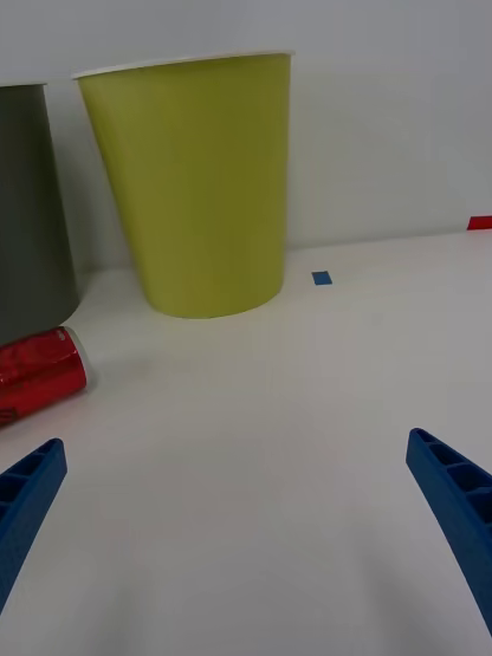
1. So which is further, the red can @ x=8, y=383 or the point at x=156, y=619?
the red can @ x=8, y=383
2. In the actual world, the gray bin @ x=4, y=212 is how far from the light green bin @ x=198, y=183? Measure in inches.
6.8 inches
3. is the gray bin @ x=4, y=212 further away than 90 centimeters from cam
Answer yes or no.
no
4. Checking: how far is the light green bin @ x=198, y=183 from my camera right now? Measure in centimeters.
39.0 centimeters
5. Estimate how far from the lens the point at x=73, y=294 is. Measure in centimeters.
50.8 centimeters
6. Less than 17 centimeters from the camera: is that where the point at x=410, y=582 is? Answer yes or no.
no
